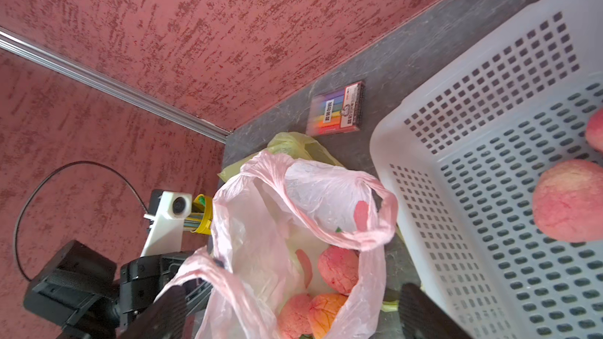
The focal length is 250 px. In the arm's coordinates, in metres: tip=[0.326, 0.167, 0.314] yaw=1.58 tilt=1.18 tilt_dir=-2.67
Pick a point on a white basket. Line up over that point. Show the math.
White basket: pixel (550, 302)
Where the gripper would land: (475, 307)
Gap right in the image ≈ 0.047 m
Gap up in the image ≈ 0.004 m
Image right, in the arm's axes = (cos(yaw), sin(yaw)) = (cos(1.58), sin(1.58)) = (-0.009, 1.000)
Image up, in the arm's axes = (-sin(yaw), cos(yaw)) = (-1.000, -0.009)
Move = gap right × image right + gap up × image up = 0.047 × (-0.009, 1.000) + 0.004 × (-1.000, -0.009) = (-0.004, 0.047) m
Goal = tip + move = (0.326, 0.167) + (-0.004, 0.047) = (0.322, 0.214) m
Distance to move = √((-0.004)² + 0.047²) = 0.047 m
Lined up before the move (within 0.02 m)? 0.047 ≥ 0.02, so no
